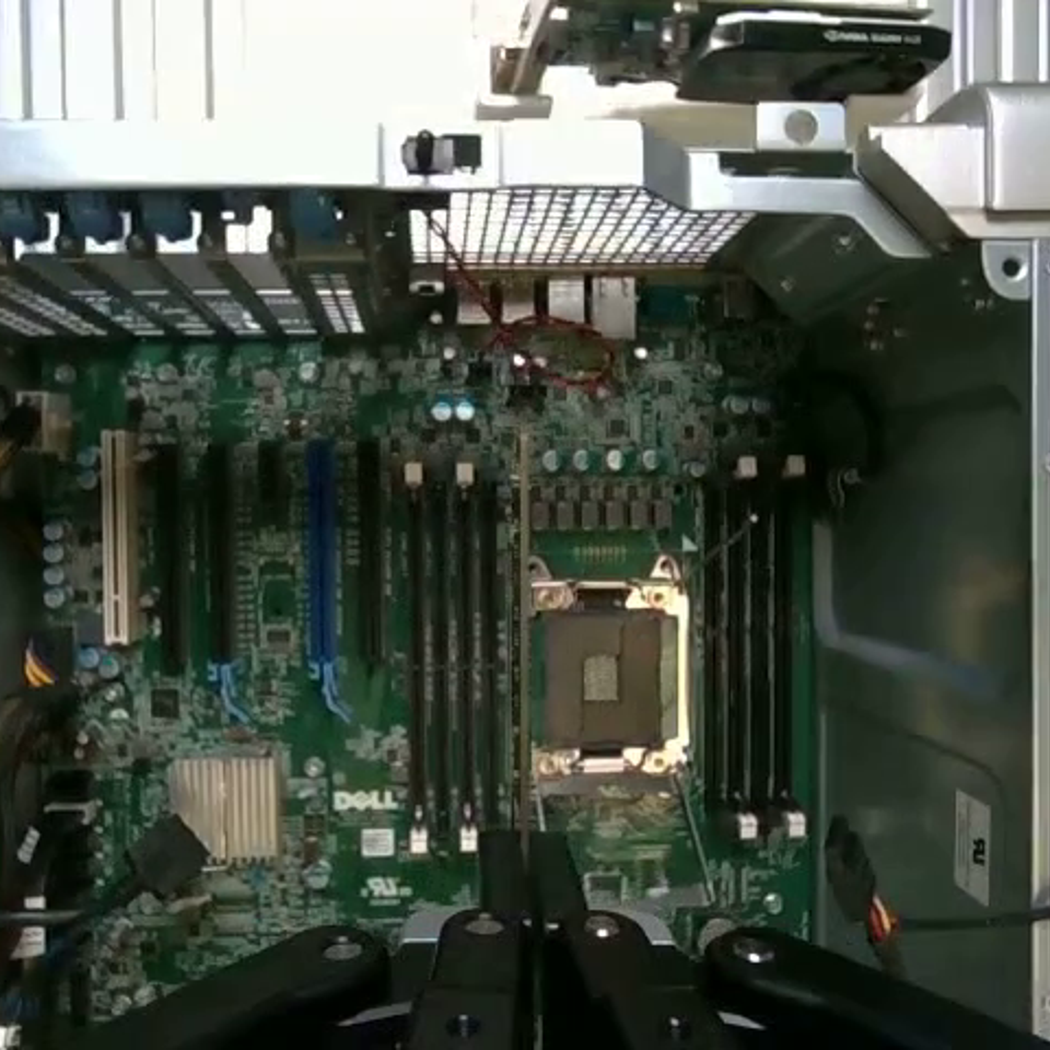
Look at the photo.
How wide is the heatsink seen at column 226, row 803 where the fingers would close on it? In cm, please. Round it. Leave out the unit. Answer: 4
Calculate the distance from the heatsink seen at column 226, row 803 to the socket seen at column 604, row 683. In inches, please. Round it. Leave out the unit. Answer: 7
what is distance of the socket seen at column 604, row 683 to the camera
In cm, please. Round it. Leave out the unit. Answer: 37
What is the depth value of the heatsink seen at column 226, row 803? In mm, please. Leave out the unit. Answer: 358
